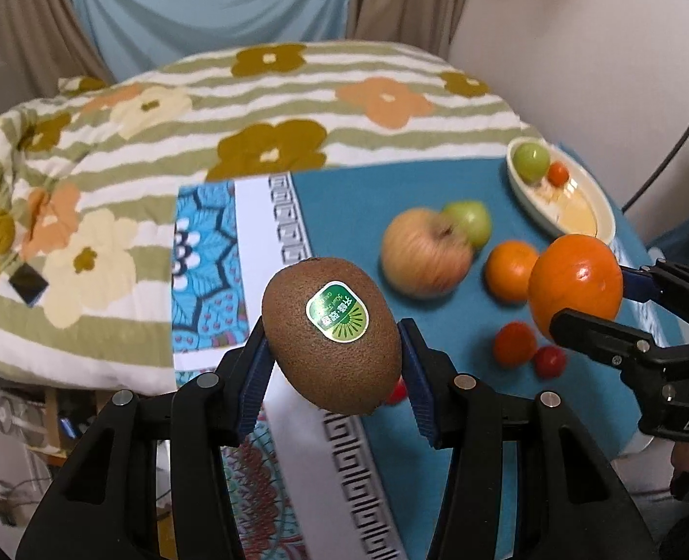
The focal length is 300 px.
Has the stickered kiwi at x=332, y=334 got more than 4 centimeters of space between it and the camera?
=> Yes.
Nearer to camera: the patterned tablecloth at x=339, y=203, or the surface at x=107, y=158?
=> patterned tablecloth at x=339, y=203
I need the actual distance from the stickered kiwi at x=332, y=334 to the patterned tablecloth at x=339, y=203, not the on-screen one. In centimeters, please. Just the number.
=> 22
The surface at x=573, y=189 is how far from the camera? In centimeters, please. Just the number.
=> 35
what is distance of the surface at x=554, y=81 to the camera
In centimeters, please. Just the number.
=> 69
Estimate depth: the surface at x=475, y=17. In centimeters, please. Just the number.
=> 85
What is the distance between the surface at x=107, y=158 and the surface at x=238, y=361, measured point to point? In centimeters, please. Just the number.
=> 81
